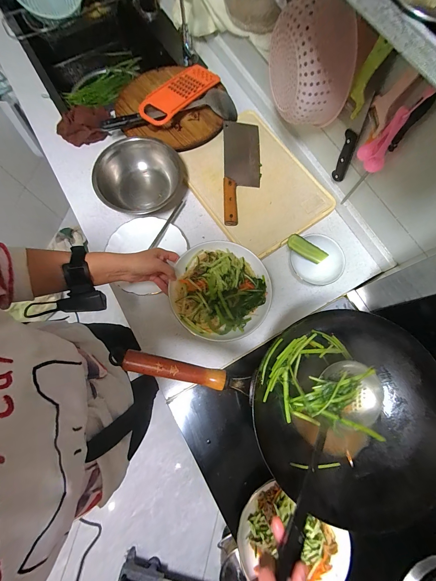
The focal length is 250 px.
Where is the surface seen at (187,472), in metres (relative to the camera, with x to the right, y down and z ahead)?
(-0.149, 0.896, 1.212)

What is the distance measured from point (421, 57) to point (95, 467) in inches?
23.26

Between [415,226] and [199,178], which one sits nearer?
[415,226]

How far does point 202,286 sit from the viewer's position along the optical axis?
0.471m

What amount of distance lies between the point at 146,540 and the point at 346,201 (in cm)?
160.6

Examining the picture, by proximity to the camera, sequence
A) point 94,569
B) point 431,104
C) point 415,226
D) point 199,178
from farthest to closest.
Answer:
point 94,569 > point 199,178 > point 415,226 > point 431,104

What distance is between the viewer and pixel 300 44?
39.7cm

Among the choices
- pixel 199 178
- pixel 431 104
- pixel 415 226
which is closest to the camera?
pixel 431 104

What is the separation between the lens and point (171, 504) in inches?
46.44

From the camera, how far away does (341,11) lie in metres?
0.357

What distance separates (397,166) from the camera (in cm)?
47.2

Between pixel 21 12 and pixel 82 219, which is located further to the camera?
pixel 21 12

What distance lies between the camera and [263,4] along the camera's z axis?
584 mm

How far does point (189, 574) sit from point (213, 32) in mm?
2037

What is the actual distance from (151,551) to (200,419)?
2.980 feet

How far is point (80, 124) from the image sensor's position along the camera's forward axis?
2.185 feet

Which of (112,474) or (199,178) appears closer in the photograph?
(112,474)

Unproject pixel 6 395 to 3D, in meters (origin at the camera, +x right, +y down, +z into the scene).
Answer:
(-0.184, 0.091, 0.214)

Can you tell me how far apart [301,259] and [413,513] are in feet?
1.496

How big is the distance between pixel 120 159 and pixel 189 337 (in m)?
0.480

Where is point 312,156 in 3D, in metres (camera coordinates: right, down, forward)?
(0.249, -0.351, 0.645)

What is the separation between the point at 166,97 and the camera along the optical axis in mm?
627

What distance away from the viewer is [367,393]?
0.423 meters
